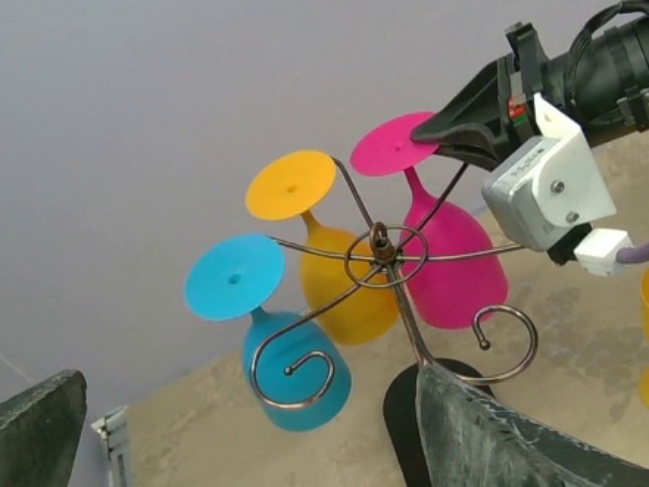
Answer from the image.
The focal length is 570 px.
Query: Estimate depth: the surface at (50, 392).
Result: It's roughly 11.9 cm from the lens.
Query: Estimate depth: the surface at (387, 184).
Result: It's roughly 78.3 cm from the lens.
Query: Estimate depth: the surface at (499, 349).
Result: It's roughly 67.5 cm from the lens.
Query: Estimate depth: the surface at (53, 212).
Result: It's roughly 62.6 cm from the lens.
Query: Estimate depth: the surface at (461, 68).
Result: It's roughly 72.8 cm from the lens.
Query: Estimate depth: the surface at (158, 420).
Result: It's roughly 77.1 cm from the lens.
